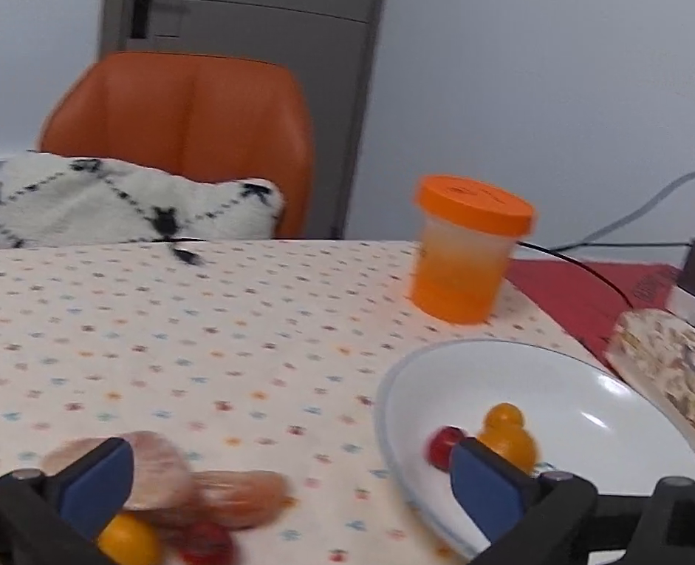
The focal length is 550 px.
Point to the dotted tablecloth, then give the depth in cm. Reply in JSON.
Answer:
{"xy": [20, 353], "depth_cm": 31.3}

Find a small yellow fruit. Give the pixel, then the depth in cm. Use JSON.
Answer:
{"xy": [131, 542], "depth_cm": 19.3}

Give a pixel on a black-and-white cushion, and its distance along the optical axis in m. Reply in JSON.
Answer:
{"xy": [131, 209], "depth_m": 0.789}

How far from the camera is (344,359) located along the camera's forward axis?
382 mm

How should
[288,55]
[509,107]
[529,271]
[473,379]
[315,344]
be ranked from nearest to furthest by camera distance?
[473,379], [315,344], [529,271], [509,107], [288,55]

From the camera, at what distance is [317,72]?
67.71 inches

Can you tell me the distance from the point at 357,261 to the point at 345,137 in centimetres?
140.1

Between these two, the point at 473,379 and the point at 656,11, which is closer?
the point at 473,379

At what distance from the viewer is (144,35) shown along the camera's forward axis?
1.434 metres

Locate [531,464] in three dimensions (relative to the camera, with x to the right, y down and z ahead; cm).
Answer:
(9.8, 9.4, 26.7)

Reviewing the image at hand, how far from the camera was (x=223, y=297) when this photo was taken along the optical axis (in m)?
0.434

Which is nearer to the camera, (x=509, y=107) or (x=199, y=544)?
(x=199, y=544)

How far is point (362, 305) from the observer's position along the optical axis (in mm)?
459

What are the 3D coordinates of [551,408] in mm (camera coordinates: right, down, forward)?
(138, 82, 344)

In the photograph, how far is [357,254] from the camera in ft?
1.861

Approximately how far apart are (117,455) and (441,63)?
4.980ft

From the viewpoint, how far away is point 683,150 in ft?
2.708

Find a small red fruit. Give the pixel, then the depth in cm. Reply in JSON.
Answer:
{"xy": [208, 549], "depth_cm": 20.1}

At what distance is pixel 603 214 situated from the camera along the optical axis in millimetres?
1011

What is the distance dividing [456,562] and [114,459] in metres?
0.186

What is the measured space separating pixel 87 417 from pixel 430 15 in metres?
1.510
